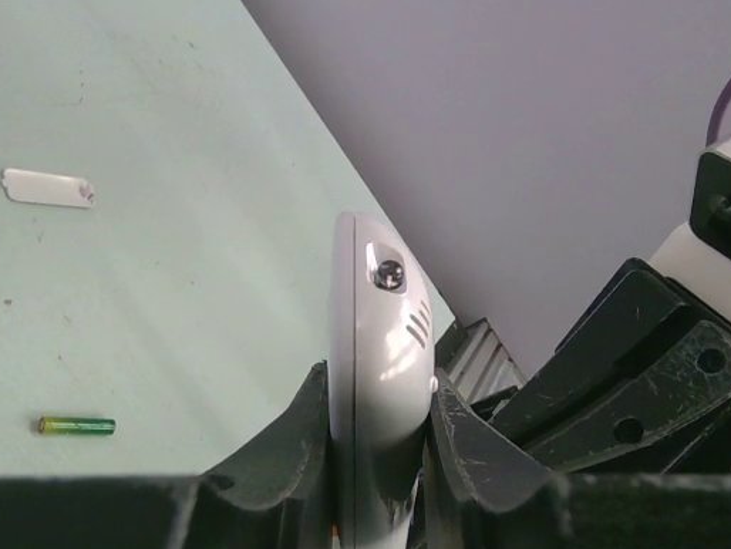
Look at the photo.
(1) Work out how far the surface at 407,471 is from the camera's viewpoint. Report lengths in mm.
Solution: 111 millimetres or so.
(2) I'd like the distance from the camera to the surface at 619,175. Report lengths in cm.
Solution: Close to 73.4 centimetres.
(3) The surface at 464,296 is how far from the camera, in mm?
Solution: I'd say 880 millimetres.
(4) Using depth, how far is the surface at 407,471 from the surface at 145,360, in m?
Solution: Close to 0.350 metres.
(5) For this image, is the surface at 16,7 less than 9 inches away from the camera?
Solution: nope
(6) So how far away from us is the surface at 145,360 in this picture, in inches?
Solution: Depth: 16.4 inches.
